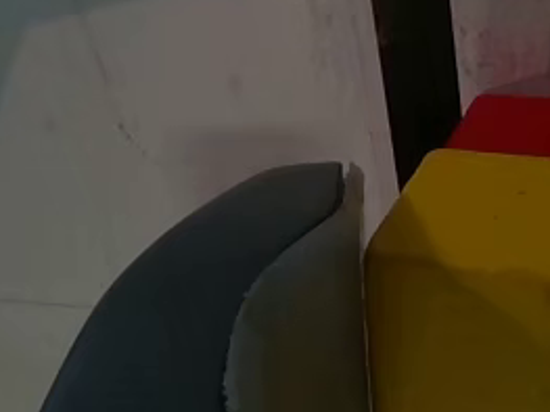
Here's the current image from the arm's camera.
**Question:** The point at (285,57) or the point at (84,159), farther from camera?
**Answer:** point at (84,159)

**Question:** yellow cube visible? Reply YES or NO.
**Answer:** YES

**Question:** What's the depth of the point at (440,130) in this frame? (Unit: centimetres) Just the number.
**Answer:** 19.2

